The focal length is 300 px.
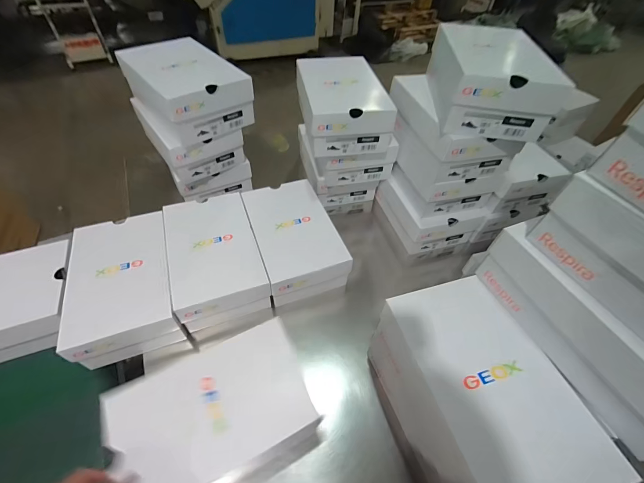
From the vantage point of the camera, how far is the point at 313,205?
0.747m

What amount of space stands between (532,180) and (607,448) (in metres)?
0.533

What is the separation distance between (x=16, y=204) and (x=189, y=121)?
1.739 m

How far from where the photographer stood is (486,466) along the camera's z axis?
33.7 cm

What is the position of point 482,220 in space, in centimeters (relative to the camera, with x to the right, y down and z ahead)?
(40.9, -5.4, 77.8)

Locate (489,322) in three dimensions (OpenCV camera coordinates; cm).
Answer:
(26.9, 13.0, 48.9)

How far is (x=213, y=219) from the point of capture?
704 mm

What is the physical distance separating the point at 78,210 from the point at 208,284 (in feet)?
6.039

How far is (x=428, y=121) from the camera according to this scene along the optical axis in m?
0.661

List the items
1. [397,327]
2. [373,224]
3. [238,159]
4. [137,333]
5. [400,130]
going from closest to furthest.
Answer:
[397,327] < [137,333] < [400,130] < [238,159] < [373,224]

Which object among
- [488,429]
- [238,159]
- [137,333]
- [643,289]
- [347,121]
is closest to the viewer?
[643,289]

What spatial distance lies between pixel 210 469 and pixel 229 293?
0.287 metres

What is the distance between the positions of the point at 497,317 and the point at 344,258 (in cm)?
29.6

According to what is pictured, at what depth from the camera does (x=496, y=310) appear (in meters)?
0.480

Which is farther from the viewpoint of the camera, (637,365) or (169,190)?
(169,190)

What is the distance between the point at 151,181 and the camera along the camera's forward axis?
0.937 metres

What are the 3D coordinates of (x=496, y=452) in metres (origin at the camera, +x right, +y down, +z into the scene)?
(0.200, 0.241, 0.348)

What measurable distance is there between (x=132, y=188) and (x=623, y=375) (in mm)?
1096

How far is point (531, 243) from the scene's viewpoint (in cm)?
40.7

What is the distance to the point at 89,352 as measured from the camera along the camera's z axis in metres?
0.527

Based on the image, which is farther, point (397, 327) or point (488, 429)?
point (397, 327)

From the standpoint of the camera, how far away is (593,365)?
365 millimetres

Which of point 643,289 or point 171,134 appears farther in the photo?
point 171,134
